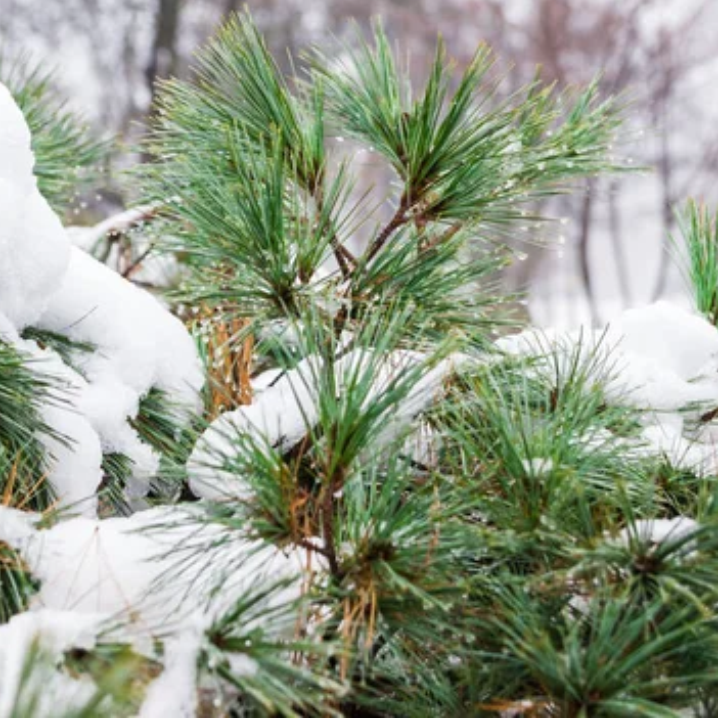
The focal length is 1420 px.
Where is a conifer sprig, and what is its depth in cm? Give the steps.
Pixel: (316, 197)
Opposite edges: (148, 185), (614, 168)
Apparent span = sqrt((614 - 148)^2 + (185 - 168)^2) = 466 px
Real span: about 30.8 cm
Depth = focal length * real span / apparent span = 1420 * 30.8 / 466 = 93.9 cm
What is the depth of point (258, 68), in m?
0.95
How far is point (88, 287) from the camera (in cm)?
95.6
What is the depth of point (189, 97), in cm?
98.0
